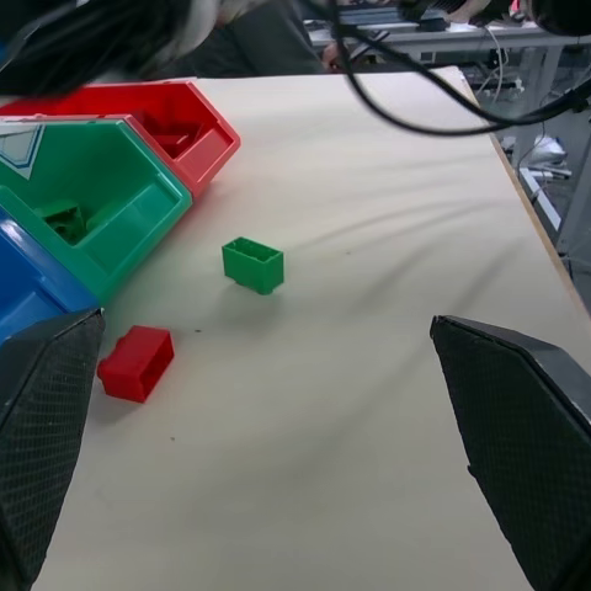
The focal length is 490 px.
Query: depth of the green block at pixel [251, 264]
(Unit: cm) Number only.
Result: 26.5
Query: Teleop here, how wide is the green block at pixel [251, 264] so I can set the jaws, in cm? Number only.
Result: 2.6
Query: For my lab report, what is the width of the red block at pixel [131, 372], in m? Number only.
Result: 0.024
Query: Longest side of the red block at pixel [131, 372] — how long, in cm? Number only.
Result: 3.6
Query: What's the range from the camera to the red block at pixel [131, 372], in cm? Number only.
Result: 20.3
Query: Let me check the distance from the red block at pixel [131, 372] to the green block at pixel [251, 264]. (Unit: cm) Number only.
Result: 9.5
